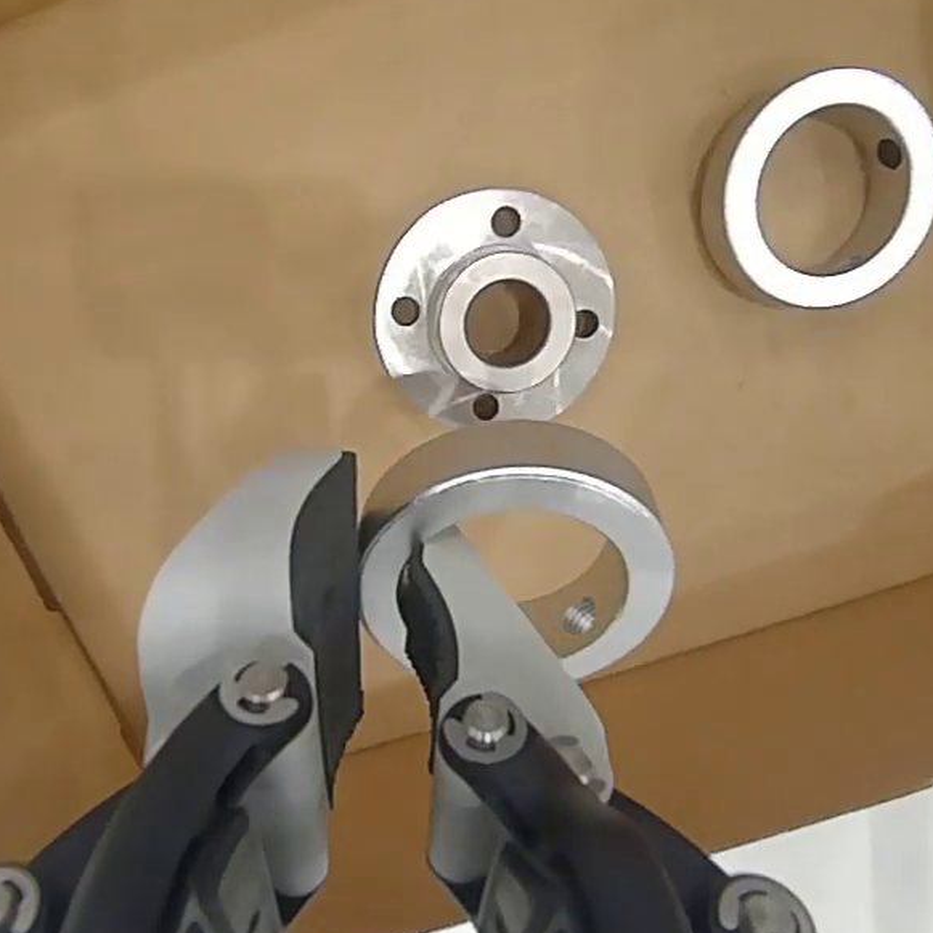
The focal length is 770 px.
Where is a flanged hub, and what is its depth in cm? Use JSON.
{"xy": [431, 285], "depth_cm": 17.6}
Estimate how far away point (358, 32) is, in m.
0.17
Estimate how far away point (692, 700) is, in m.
0.20
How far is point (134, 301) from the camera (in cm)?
18.4
